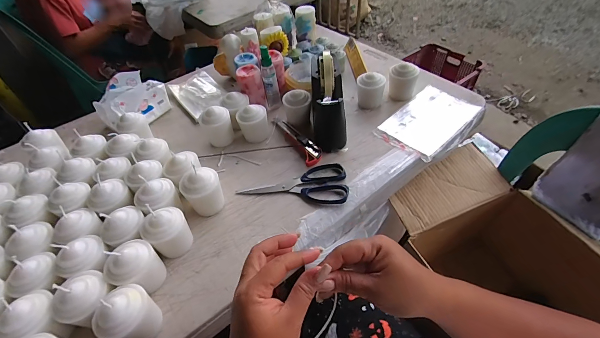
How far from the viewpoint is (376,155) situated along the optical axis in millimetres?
526

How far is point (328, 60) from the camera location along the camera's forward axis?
51.1 cm

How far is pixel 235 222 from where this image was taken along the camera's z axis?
458 millimetres

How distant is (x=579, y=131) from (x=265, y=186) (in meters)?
0.58

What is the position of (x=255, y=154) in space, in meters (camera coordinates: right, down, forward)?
(-0.085, -0.027, 0.560)

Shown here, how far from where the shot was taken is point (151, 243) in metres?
0.39

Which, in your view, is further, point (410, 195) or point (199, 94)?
point (199, 94)

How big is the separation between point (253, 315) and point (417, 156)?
1.299ft

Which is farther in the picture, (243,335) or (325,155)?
(325,155)

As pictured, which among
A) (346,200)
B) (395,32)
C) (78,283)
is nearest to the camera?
(78,283)

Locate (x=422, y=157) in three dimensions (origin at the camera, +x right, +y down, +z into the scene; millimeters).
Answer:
(215, -20, 512)

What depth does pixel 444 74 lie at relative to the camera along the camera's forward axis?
1.76m

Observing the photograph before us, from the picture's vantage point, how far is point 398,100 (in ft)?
2.06

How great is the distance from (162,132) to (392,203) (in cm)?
50.0

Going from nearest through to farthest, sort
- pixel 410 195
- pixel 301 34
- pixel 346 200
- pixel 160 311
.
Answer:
pixel 160 311, pixel 346 200, pixel 410 195, pixel 301 34

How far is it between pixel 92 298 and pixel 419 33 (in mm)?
2741

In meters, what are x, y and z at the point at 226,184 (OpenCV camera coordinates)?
(-0.128, 0.027, 0.513)

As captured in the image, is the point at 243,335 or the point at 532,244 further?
the point at 532,244

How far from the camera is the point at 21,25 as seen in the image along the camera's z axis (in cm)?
109.6

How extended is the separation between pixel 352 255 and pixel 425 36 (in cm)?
258.2

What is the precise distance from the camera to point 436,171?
618 mm

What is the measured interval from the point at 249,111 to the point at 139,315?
1.174 feet

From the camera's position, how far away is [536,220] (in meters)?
0.60
